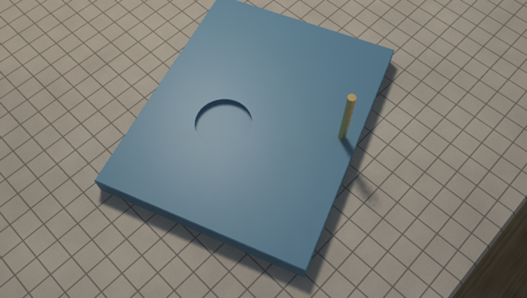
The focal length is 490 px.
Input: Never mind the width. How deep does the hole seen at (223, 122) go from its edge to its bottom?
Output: About 0.004 meters
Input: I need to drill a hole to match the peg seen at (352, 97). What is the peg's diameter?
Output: About 0.005 meters
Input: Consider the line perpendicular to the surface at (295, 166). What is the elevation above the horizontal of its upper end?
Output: About 90°
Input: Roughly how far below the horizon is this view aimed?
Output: About 61°
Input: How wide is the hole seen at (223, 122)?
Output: About 0.036 meters
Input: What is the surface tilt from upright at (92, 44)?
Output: About 90°
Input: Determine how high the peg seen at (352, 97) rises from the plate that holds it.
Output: About 0.041 meters
